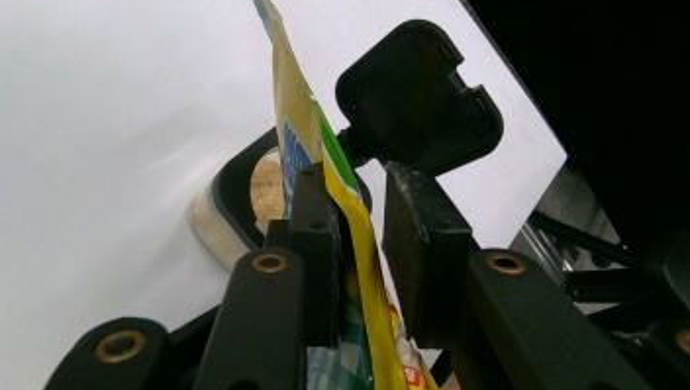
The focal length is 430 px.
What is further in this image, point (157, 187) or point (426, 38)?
point (157, 187)

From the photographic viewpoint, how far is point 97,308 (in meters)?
0.234

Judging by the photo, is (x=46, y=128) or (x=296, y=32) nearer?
(x=46, y=128)

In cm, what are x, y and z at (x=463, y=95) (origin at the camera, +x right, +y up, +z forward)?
(5.4, 4.6, 19.7)

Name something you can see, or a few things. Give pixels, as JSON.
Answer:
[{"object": "small clear container", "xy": [240, 200]}]

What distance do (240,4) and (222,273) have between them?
20.4cm

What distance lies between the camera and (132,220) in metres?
0.253

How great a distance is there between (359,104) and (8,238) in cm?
20.4

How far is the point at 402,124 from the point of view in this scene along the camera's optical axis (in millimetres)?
222

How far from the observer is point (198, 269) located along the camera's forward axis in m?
0.268

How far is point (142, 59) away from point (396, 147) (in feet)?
0.596

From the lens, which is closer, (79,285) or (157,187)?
(79,285)

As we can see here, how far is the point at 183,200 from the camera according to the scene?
27.1 centimetres

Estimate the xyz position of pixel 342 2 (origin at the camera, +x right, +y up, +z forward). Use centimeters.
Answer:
(-0.3, 17.0, 37.6)

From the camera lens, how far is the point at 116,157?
25.5 centimetres

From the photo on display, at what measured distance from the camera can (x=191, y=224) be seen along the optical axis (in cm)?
26.8

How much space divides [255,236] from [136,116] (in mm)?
130

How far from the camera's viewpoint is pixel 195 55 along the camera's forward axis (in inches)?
11.62
